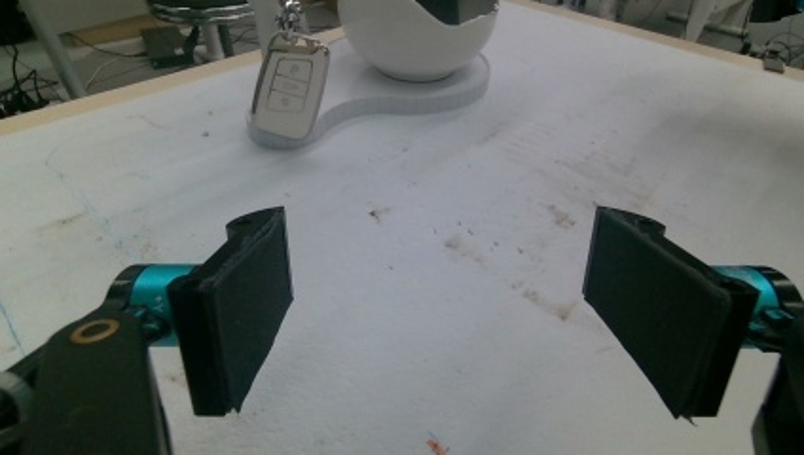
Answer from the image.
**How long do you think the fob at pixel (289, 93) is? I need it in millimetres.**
66

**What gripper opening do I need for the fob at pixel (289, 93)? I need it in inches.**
1.7

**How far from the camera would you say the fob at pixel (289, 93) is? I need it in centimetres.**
28.5

